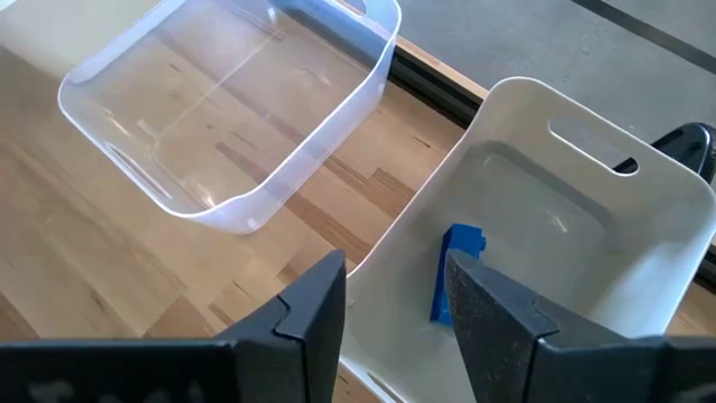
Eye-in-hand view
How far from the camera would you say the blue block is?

About 235 millimetres.

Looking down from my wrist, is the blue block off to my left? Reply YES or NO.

NO

